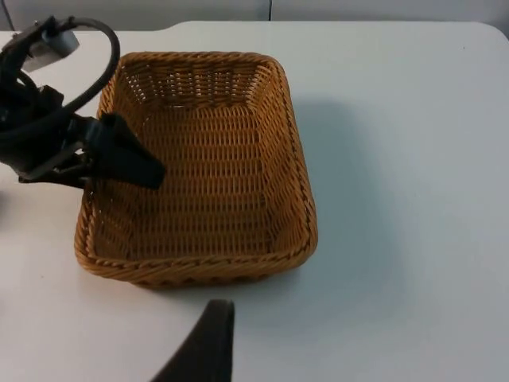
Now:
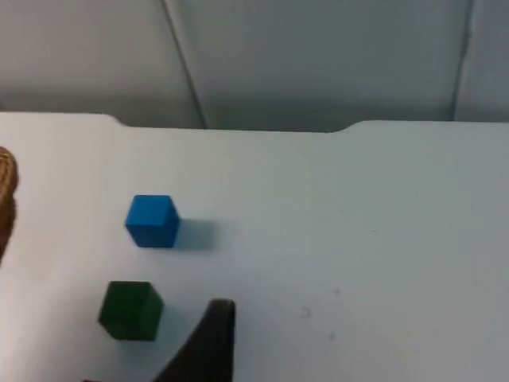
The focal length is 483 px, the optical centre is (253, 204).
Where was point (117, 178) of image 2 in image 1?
out of view
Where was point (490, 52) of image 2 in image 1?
out of view
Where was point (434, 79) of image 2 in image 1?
out of view
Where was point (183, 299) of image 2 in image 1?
out of view
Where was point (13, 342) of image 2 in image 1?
out of view
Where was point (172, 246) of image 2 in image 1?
out of view
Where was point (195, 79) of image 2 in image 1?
out of view
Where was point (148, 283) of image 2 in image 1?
out of view
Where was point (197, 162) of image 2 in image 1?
out of view
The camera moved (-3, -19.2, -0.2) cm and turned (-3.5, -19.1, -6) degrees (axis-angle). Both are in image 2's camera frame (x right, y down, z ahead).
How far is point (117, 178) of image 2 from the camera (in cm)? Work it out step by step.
Same point in image 1: out of view, so can't triangulate
Depth by eye ≈ 71.6 cm
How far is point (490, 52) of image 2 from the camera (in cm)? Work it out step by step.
Same point in image 1: out of view, so can't triangulate
Depth by eye ≈ 63.3 cm
